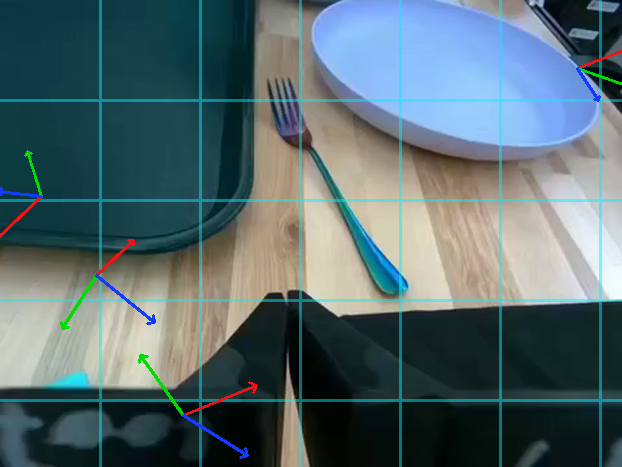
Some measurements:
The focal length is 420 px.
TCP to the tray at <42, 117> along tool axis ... 21.9 cm
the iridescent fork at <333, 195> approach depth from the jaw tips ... 18.6 cm
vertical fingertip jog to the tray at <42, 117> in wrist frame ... Up by 3.4 cm
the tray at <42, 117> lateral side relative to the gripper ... Left
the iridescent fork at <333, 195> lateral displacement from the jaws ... Right by 4.5 cm
